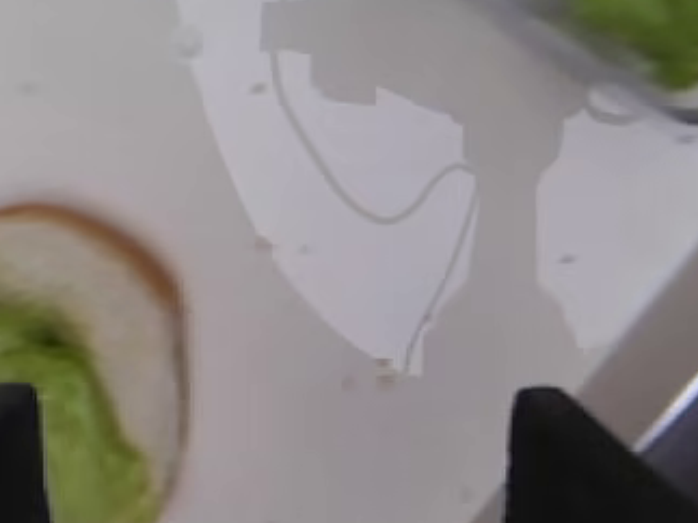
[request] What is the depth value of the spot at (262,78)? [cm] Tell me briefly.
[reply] Maybe 22.7cm.
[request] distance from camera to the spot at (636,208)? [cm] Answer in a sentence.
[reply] It's roughly 22.9cm from the lens.
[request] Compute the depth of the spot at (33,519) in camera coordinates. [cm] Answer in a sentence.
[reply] I'd say 11.5cm.
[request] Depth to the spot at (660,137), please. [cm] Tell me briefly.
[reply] 22.2cm or so.
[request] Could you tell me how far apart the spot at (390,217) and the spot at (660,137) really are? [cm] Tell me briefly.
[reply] About 5.9cm apart.
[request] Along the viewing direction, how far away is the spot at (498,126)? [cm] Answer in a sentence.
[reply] That's 22.5cm.
